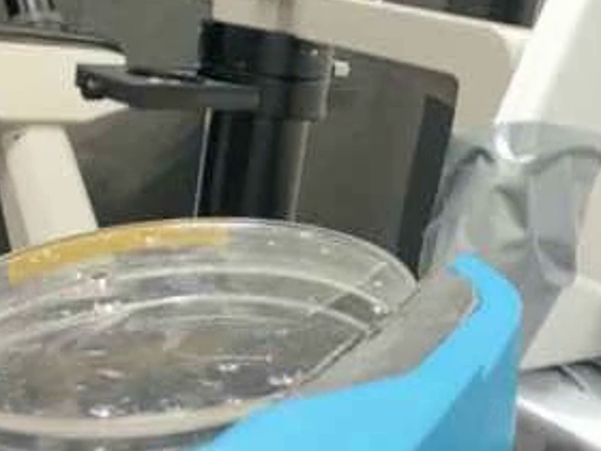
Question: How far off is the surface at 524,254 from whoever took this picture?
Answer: 29.8 cm.

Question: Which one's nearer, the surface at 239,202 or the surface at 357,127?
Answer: The surface at 239,202.

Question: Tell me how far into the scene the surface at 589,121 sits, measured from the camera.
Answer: 30.8 cm.

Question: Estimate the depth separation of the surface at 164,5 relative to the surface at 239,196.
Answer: 45.4 cm.

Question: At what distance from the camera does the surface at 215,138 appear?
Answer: 41.7 cm.

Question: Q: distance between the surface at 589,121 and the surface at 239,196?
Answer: 16.3 cm.

